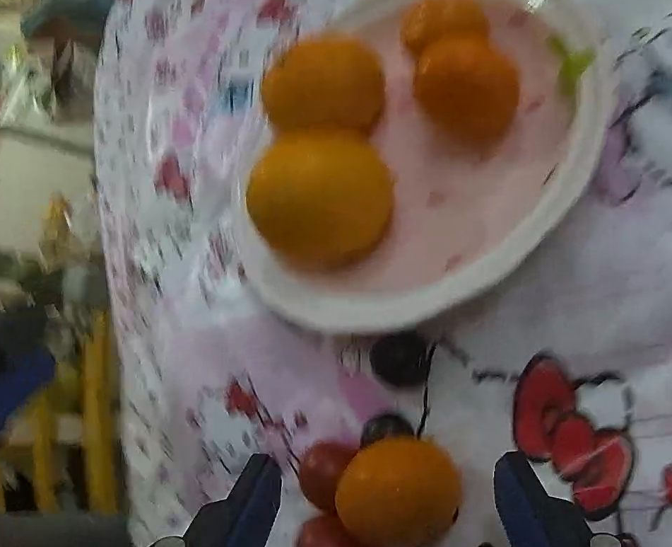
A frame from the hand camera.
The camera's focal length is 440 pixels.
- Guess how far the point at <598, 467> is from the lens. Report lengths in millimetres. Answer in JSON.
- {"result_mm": 106}
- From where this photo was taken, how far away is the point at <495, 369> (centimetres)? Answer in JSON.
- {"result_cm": 14.4}
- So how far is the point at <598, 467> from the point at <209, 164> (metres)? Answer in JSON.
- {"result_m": 0.289}
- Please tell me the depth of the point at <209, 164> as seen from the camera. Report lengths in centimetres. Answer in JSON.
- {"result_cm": 29.6}
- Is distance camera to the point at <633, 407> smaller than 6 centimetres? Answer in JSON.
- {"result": false}
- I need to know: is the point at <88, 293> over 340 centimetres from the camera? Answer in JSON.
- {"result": false}
